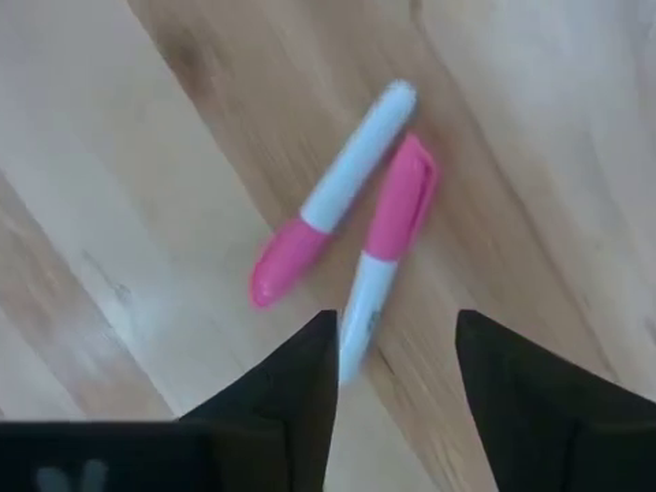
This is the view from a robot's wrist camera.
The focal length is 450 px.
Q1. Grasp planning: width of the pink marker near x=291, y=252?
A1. Maybe 1.3cm.

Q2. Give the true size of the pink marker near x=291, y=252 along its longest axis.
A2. Best guess, 9.3cm.

